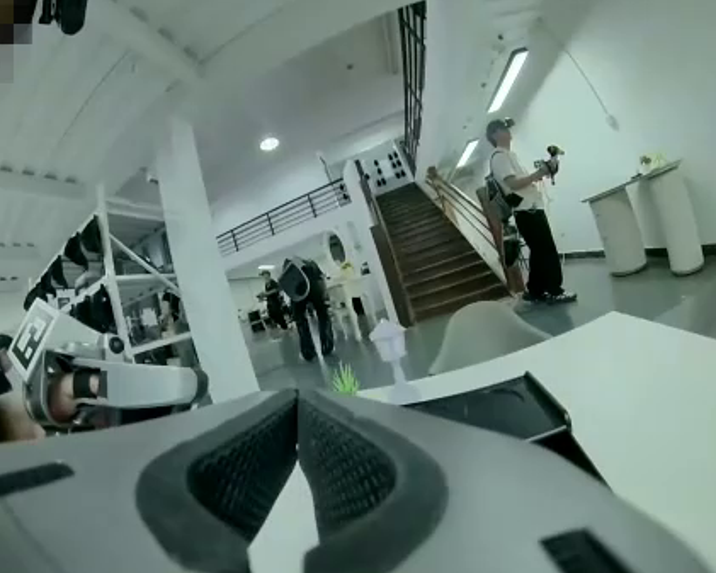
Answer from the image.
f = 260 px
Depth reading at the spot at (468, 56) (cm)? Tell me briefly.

Maybe 212.7cm.

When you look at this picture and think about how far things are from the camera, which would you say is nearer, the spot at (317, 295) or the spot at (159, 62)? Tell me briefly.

It's the spot at (159, 62).

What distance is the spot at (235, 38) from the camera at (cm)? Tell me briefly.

Maybe 116.4cm.

